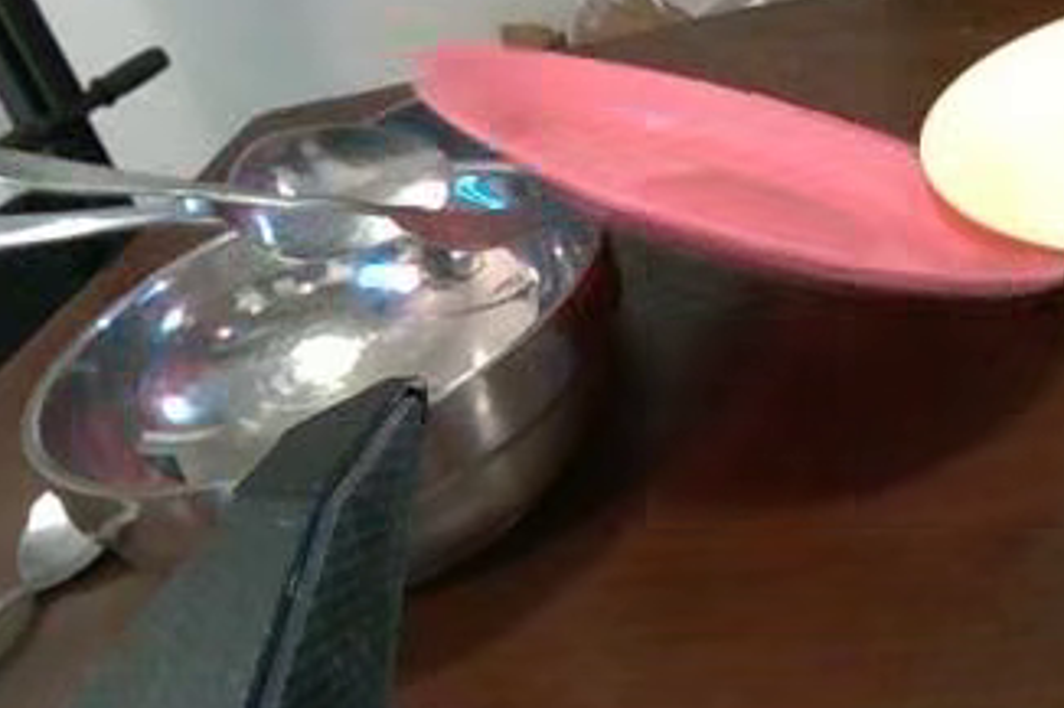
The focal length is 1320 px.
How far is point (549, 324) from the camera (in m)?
0.327
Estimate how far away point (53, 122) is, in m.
1.096
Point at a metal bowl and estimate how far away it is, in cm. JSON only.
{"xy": [243, 340], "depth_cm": 39.9}
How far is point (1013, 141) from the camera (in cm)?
45.5
